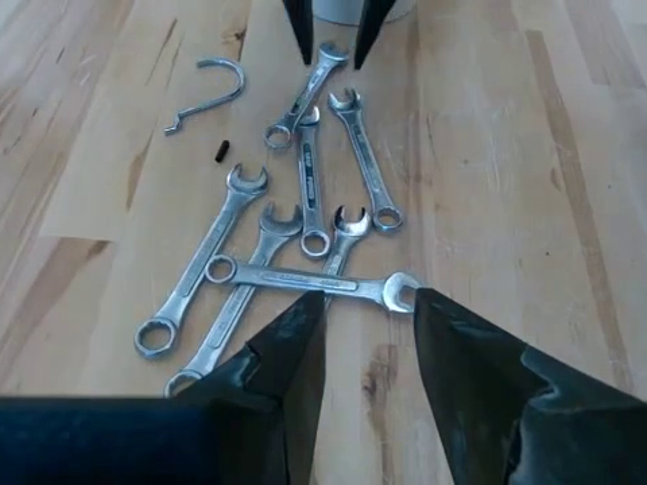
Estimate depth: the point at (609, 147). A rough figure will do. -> approx. 30 cm
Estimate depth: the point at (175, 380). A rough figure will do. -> approx. 20 cm
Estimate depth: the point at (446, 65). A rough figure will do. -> approx. 32 cm
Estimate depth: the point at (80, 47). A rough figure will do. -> approx. 30 cm
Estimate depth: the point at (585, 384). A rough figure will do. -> approx. 6 cm
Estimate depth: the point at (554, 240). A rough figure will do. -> approx. 26 cm
